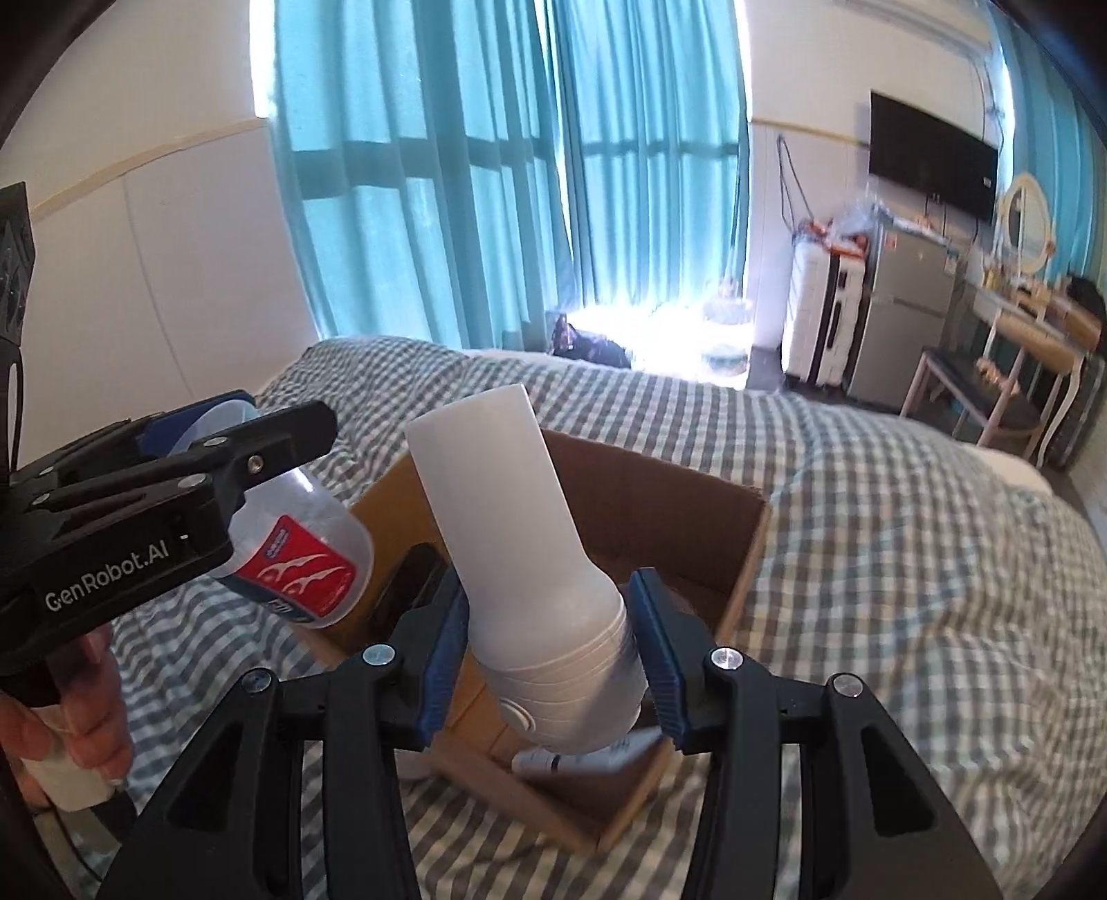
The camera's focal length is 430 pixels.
Q1. The white tube at (551, 642) — depth (inches)? Return JSON.
A1. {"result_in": 3.6}

Q2. Between the small fridge at (882, 354) and the white tube at (551, 642), what's the distance (inches)? Return JSON.
A2. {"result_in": 76.4}

Q3. Would you say the white tube at (551, 642) is wider than 0.8 in? Return JSON.
A3. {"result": true}

Q4. Is the small fridge at (882, 354) nearer to the camera than the cardboard box at (640, 511), or the other way round? Return JSON.
A4. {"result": "cardboard box"}

